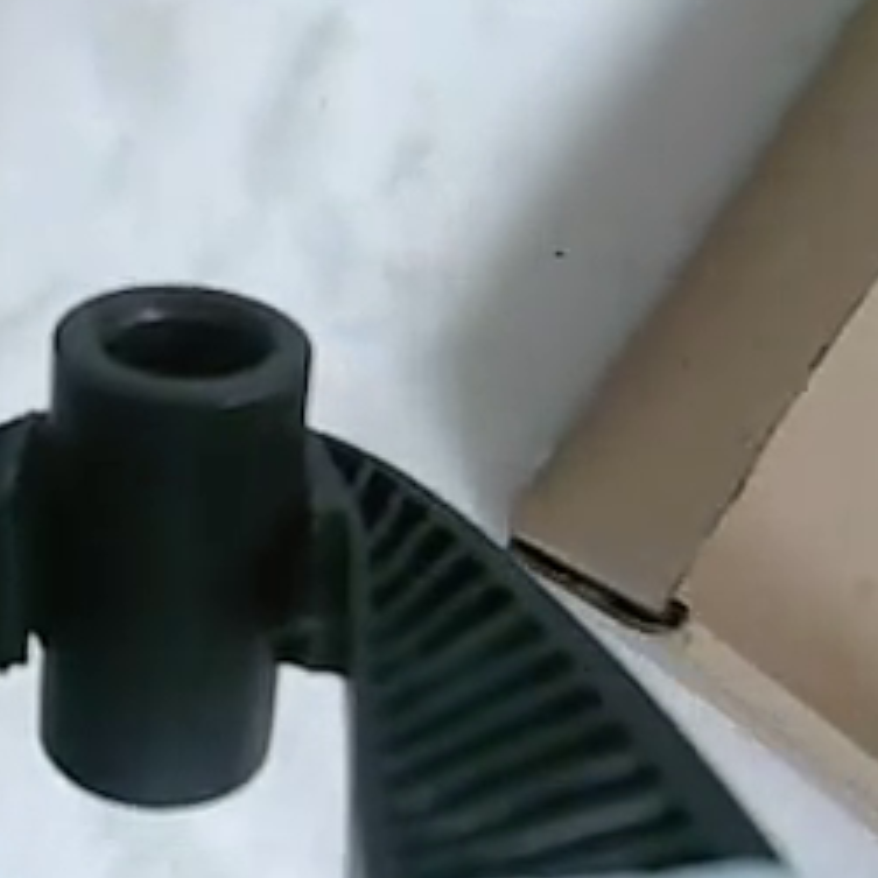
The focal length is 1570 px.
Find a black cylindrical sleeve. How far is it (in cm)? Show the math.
Location: (176, 592)
Endpoints: (173, 288), (173, 806)
Size in pixels = 806 - 288 = 518 px
Real size ≈ 4.1 cm
Depth = focal length × real size / size in pixels = 1570 × 4.1 / 518 = 12.4 cm
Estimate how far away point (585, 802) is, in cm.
8.8
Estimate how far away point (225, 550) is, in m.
0.12
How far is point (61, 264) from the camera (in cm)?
21.9
